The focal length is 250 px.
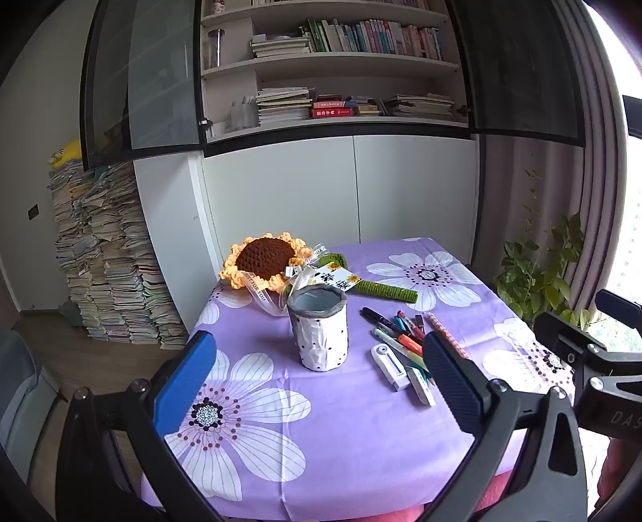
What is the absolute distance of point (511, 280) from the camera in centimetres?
53.1

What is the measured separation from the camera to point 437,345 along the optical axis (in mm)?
94

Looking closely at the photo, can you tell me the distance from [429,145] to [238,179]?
2.234ft

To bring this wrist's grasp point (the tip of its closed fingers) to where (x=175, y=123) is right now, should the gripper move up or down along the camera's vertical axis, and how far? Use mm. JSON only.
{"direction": "up", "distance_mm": 427}

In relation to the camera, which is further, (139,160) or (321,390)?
(139,160)

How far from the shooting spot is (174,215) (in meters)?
0.714

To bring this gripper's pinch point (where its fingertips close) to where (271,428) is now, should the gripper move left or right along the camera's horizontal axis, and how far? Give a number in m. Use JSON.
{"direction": "left", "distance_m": 0.058}

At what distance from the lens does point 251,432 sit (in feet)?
0.736

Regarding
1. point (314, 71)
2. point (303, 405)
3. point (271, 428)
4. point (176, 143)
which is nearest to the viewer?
point (271, 428)

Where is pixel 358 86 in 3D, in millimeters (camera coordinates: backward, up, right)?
(-906, 805, 164)

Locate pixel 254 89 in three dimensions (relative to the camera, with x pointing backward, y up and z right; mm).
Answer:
(-699, 618, -242)

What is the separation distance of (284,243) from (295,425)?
0.385m

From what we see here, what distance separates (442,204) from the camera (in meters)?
0.859

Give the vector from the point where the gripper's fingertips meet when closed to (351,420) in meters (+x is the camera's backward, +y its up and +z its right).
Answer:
(-0.104, -0.142, 0.033)

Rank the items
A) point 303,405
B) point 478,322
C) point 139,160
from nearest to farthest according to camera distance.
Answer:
point 303,405
point 478,322
point 139,160

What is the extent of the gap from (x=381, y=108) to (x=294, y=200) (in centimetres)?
54.5

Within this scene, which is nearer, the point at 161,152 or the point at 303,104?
the point at 161,152

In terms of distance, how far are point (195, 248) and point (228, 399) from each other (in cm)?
64.2

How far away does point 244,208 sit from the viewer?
2.619ft

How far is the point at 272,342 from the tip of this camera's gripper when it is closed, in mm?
262

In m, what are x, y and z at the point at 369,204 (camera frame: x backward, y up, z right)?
(-0.837, 0.203, 0.165)

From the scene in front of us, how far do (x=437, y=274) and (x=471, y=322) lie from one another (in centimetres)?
16.8

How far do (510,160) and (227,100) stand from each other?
106.5 cm

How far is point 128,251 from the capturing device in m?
0.830

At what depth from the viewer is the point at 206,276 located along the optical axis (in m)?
0.822

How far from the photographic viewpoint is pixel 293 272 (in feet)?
1.567

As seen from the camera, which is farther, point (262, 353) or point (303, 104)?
point (303, 104)
